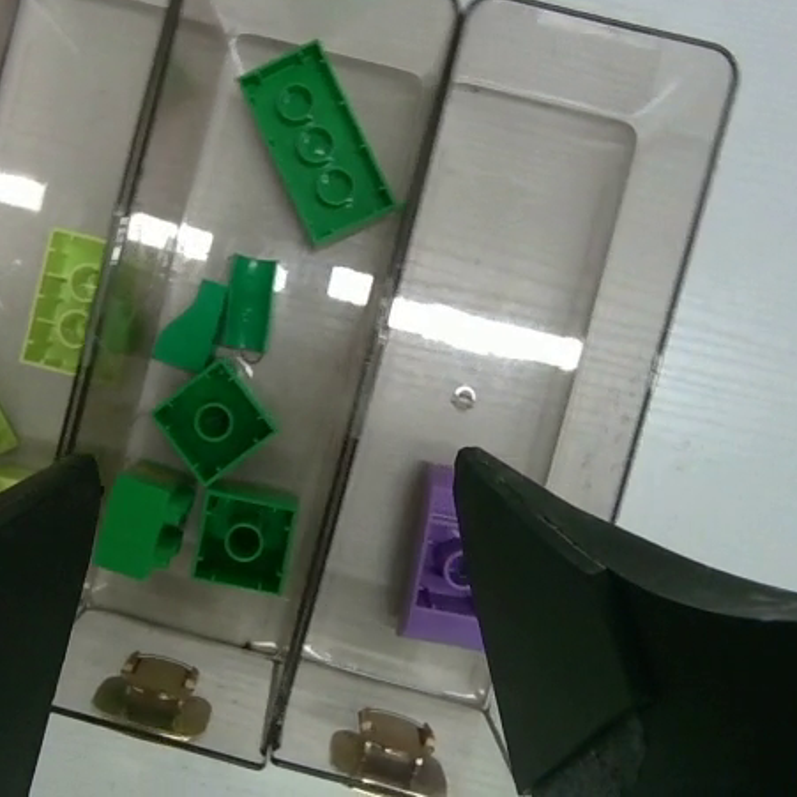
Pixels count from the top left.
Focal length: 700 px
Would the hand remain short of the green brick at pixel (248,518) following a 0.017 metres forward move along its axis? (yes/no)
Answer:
yes
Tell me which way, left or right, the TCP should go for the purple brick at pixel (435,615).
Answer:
right
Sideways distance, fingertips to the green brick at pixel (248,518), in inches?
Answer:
0.5 inches to the left
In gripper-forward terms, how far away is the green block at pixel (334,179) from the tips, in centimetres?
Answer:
around 12.8 centimetres
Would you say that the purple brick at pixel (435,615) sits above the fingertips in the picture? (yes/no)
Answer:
no
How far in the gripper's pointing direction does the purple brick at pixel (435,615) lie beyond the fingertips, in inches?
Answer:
around 0.3 inches
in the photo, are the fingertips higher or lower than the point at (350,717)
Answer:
higher
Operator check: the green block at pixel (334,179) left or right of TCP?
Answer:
right
